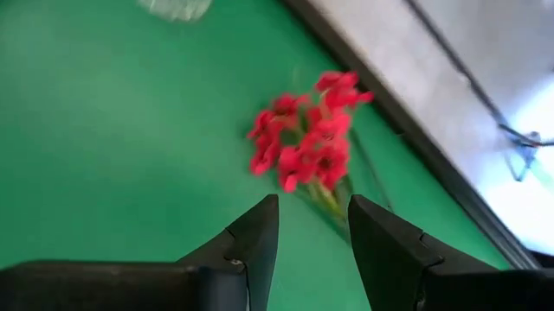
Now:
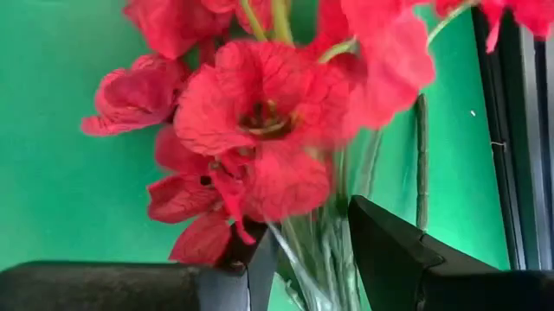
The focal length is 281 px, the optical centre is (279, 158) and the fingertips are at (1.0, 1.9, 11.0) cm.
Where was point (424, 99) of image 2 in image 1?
[357, 135]
